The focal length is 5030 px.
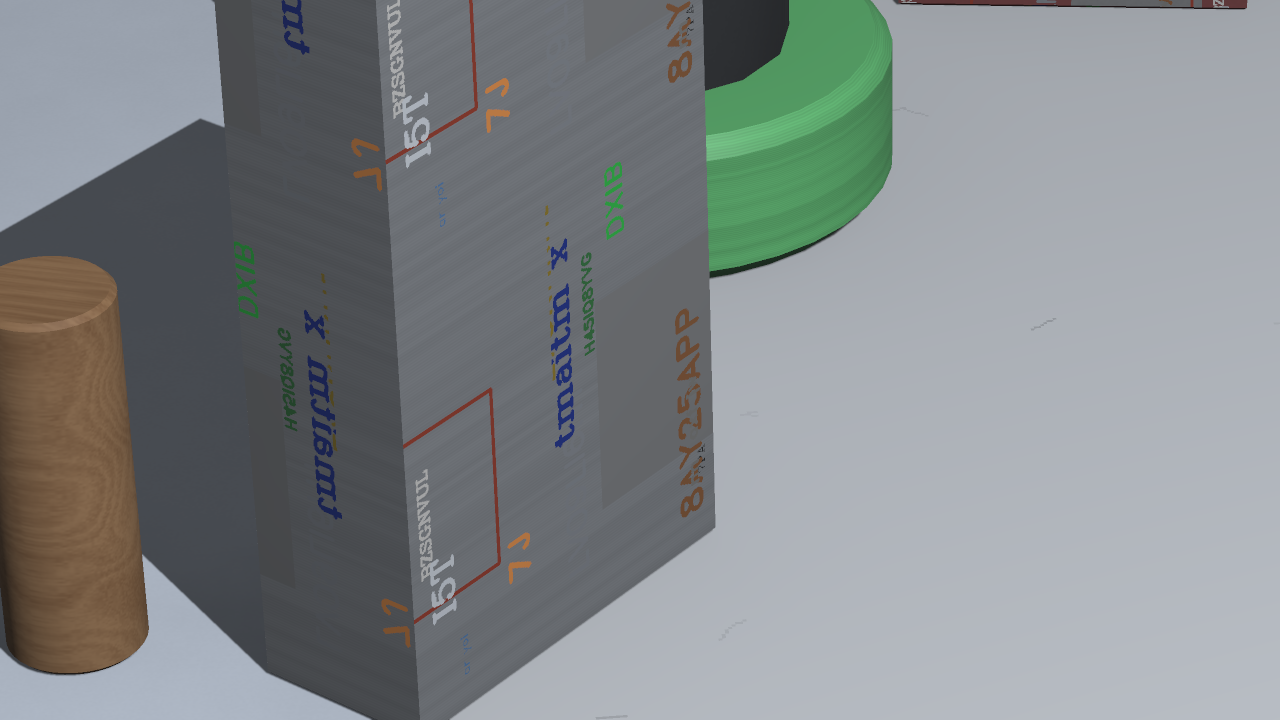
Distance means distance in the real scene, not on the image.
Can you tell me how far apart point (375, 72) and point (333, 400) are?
0.074 m

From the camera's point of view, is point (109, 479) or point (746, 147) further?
point (746, 147)

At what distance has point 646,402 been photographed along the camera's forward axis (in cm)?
97.0

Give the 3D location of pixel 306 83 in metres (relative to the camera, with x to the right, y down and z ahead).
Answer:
(-0.059, -0.049, 0.885)

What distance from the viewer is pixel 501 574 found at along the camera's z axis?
0.949 metres

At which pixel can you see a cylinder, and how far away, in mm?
(66, 471), 943 mm

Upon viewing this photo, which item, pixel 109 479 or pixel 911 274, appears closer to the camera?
pixel 109 479

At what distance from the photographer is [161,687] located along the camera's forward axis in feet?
3.158

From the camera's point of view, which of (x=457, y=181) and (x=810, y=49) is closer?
(x=457, y=181)

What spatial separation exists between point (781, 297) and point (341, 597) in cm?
17.7

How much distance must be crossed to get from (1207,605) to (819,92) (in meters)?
0.170

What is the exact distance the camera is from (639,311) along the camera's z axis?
3.146ft

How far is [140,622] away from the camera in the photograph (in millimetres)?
971

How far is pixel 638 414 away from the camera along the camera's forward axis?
3.181 feet

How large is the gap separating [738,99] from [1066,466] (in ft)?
0.396

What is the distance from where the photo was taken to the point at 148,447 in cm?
103.8

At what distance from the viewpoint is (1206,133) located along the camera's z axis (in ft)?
3.751

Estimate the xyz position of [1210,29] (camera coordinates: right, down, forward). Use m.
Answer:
(0.135, -0.078, 1.188)
